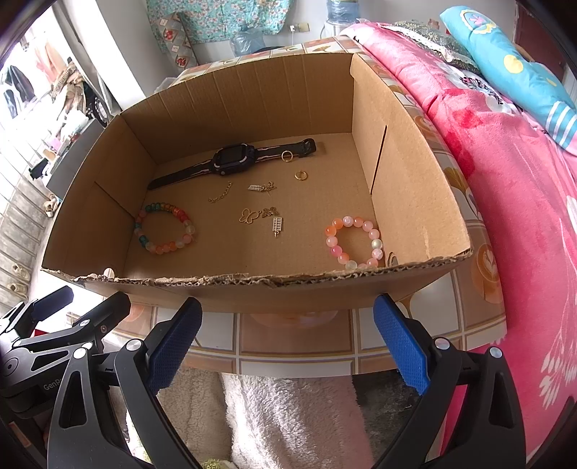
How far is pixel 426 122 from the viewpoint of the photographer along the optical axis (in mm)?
231

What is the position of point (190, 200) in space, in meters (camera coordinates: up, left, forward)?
(0.045, 0.114, 0.245)

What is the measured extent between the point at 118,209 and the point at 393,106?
29.9cm

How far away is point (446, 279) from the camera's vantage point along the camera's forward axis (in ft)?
0.509

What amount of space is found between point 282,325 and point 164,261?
14.3 centimetres

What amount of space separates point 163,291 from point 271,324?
9.9 centimetres

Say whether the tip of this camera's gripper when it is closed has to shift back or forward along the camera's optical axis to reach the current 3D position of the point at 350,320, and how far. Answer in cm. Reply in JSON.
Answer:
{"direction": "forward", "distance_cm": 3.6}

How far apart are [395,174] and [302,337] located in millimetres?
141

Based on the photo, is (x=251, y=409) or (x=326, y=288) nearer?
(x=326, y=288)

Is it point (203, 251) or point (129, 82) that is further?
point (129, 82)

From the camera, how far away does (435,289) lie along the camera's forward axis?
0.156m

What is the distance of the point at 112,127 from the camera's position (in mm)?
188

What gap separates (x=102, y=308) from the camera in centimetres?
9.9

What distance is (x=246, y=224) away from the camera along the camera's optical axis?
21.8cm

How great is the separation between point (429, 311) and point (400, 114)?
152 millimetres

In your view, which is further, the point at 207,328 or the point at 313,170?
the point at 313,170

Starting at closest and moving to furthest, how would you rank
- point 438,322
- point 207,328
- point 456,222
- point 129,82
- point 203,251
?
point 456,222, point 438,322, point 207,328, point 203,251, point 129,82

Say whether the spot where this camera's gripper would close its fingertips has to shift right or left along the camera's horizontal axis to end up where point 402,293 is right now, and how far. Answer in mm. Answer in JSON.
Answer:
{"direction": "right", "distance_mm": 67}

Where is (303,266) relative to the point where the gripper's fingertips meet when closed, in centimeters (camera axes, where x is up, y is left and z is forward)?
(1.3, -1.4, 6.2)

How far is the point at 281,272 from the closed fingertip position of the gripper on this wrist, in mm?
63

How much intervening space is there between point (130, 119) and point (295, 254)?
0.279 m

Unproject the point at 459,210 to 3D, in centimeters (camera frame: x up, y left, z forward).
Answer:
(1.1, -7.0, 6.9)

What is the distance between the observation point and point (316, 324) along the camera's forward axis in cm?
16.8

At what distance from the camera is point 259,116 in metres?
0.237

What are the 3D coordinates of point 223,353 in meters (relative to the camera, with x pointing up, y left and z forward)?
(-0.099, 0.054, 0.167)

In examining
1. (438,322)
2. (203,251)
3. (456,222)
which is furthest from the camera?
(203,251)

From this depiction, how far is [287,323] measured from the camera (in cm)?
17.2
